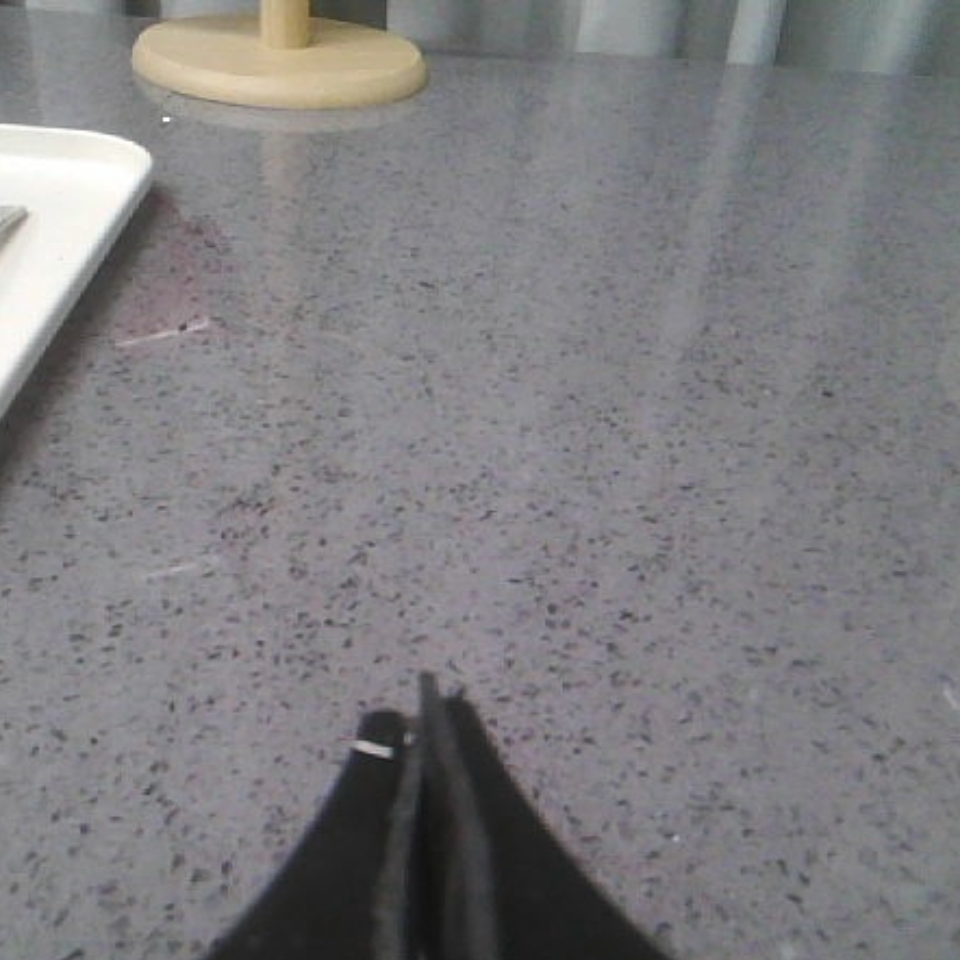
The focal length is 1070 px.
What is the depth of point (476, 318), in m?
0.329
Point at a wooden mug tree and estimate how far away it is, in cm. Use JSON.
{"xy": [272, 59], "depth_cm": 53.0}
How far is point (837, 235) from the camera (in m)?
0.410
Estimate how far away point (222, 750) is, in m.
0.181
